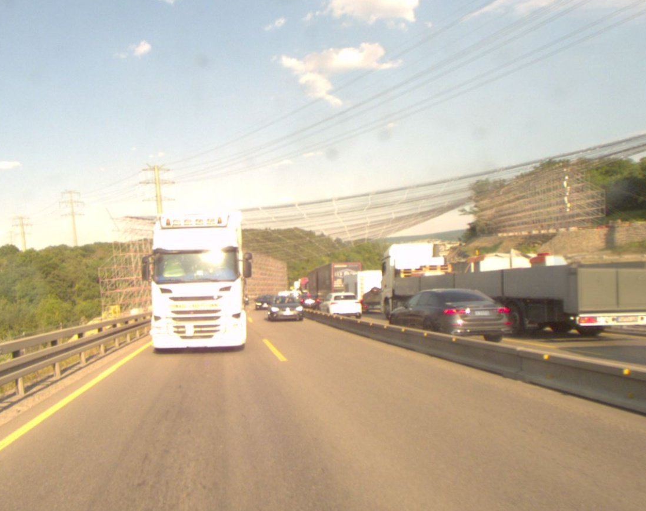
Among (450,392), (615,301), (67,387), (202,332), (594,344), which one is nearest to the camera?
(450,392)

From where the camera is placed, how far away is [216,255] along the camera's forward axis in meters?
13.3

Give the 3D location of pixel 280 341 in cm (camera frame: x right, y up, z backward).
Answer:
(-148, -277, -1719)

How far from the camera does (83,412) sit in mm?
7106

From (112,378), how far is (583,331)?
13.5 meters

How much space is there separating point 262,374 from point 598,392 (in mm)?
5598

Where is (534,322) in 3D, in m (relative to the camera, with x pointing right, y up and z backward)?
(5.46, -1.86, -15.85)

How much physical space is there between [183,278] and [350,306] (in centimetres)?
1544

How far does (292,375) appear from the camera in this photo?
1044 centimetres

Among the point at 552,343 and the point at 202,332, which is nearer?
the point at 202,332

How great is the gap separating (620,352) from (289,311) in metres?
17.8

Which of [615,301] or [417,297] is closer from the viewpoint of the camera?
[615,301]

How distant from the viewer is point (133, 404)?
25.0 ft

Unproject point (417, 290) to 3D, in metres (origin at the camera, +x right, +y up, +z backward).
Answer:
(3.75, -1.53, -24.18)

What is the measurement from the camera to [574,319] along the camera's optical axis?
17.1 meters

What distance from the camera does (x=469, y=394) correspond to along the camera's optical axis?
8445 mm

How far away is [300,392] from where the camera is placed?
8.58m

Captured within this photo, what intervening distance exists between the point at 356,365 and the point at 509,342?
4.85m

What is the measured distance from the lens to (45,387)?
30.4 feet

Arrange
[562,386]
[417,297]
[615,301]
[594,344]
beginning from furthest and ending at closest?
[417,297] → [594,344] → [615,301] → [562,386]

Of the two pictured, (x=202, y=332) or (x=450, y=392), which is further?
(x=202, y=332)

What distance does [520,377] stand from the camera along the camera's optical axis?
9061 millimetres

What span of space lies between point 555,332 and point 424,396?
1158cm
